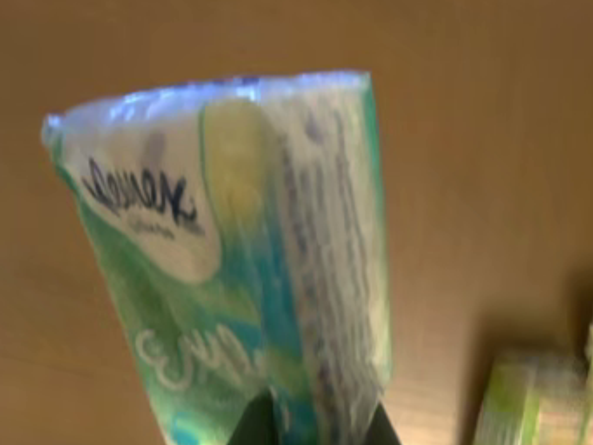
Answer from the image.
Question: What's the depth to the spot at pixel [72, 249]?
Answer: 11.3 inches

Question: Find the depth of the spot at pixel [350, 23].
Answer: 11.3 inches

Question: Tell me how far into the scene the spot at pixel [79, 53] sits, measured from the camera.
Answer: 10.7 inches

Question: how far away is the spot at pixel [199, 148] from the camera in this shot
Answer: 2.9 inches

